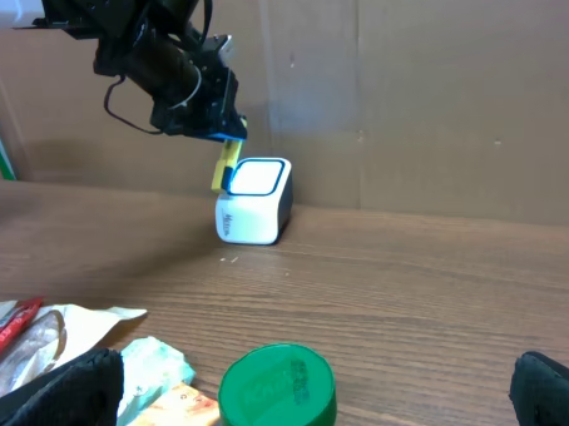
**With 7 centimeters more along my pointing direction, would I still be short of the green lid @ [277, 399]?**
yes

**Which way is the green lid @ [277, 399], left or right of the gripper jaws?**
left

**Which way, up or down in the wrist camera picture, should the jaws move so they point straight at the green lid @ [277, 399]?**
down

